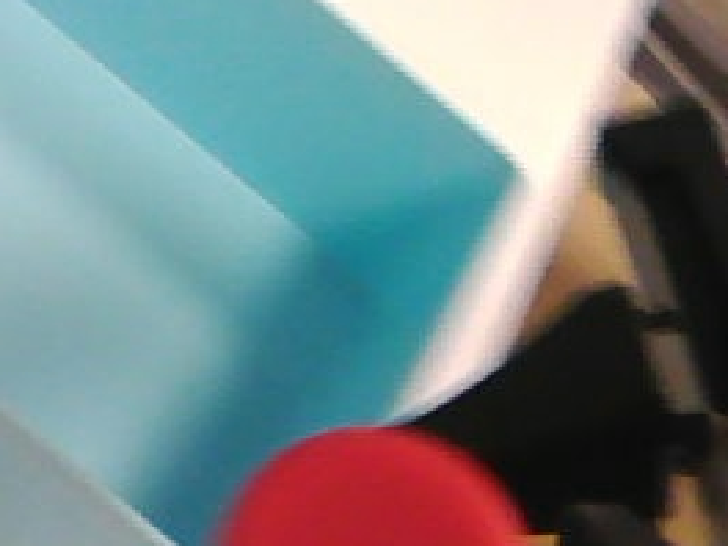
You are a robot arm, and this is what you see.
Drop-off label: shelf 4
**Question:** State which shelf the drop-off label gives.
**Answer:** The drop-off label gives shelf 4.

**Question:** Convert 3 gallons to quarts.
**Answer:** 3 gallons is equal to 12 quarts.

**Question:** Give the depth of pixel (17, 235) relative to the camera. Use a full sentence.
**Answer:** The depth of pixel (17, 235) is 50.5 cm.

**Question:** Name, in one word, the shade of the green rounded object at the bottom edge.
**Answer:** Red

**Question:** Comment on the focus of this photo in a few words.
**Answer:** Blurry and out of focus.

**Question:** Work out how far pixel (434, 260) is from the camera's viewpoint. Use a full sentence.
**Answer:** The camera is separated from pixel (434, 260) by 55.8 cm.

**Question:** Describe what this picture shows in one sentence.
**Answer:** A blurry close-up shows a teal recessed surface with a pale rim, a rounded red object at the bottom, and black parts over a tan background on the right.

**Question:** Compared with pixel (315, 387), is pixel (494, 70) closer to the camera? Return a boolean.
**Answer:** false

**Question:** Distance of the point at (73, 158) from the lens? Use a full sentence.
**Answer:** From the look of it, the point at (73, 158) is 53.7 cm from the camera.

